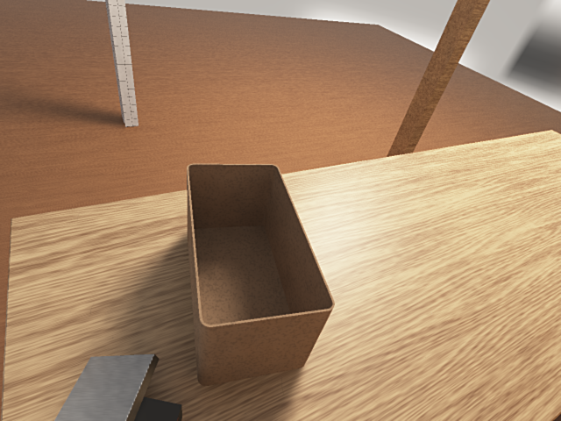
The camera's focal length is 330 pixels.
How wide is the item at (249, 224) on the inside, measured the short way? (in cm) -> 14.0 cm
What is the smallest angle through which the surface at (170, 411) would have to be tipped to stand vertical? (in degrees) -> 90 degrees
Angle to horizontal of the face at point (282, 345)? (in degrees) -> 90 degrees
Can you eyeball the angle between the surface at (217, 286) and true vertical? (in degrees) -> 90 degrees
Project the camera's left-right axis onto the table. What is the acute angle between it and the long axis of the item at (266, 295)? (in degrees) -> 76 degrees
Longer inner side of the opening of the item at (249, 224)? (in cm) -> 26.9 cm
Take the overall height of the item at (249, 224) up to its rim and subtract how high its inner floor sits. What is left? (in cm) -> 14.0 cm
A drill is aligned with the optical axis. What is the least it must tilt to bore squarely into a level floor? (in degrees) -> 50 degrees
